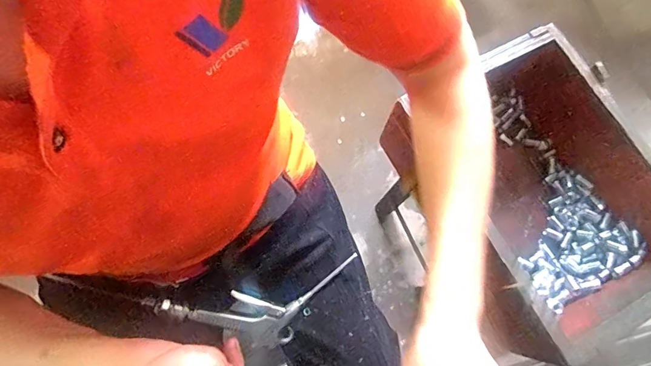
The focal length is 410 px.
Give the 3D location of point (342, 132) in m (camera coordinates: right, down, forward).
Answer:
(0.046, -0.134, 1.086)

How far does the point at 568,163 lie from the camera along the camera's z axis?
0.623 m

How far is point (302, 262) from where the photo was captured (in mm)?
518

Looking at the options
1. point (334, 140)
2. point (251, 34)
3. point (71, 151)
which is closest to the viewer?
point (71, 151)

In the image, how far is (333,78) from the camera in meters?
1.103

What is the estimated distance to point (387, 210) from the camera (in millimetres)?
1035

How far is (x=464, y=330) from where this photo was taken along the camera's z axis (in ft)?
1.056

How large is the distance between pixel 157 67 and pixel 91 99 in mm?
36

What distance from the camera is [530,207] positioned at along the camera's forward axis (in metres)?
0.632

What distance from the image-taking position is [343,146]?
108.4cm

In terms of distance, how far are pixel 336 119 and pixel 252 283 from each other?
26.31 inches

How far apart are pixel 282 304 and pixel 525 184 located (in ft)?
1.383

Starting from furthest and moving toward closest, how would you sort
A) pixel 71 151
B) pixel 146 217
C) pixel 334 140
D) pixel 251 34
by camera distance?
pixel 334 140 > pixel 146 217 > pixel 251 34 > pixel 71 151

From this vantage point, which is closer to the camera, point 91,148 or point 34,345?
point 91,148

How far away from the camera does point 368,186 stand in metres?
1.055

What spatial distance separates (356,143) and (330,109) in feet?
0.376

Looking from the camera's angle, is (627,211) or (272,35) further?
(627,211)

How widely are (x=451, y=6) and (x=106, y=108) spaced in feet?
0.765

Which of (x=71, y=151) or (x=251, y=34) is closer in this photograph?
(x=71, y=151)

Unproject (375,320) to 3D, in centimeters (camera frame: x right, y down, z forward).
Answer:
(6.4, 17.6, 52.4)

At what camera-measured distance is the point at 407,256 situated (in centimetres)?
100.0

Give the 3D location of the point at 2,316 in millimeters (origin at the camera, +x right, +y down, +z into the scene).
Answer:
(-233, 96, 296)

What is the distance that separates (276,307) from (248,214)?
0.502 ft
